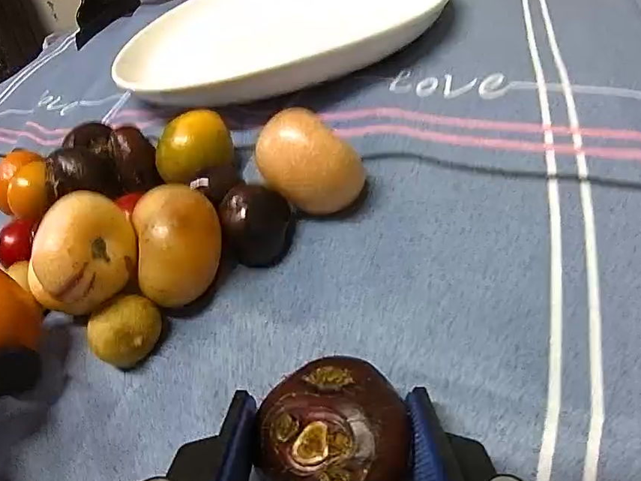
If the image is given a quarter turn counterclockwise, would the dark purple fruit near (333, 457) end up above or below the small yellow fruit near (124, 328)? Above.
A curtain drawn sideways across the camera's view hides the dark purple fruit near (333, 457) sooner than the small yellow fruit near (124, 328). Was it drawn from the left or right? Right.
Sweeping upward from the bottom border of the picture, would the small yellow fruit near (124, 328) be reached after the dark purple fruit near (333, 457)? Yes.
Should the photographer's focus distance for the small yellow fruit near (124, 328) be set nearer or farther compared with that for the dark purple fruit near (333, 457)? Farther.
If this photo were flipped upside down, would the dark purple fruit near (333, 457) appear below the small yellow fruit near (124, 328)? No.
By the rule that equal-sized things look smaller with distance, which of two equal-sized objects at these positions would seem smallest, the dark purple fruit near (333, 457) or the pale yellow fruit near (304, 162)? The pale yellow fruit.
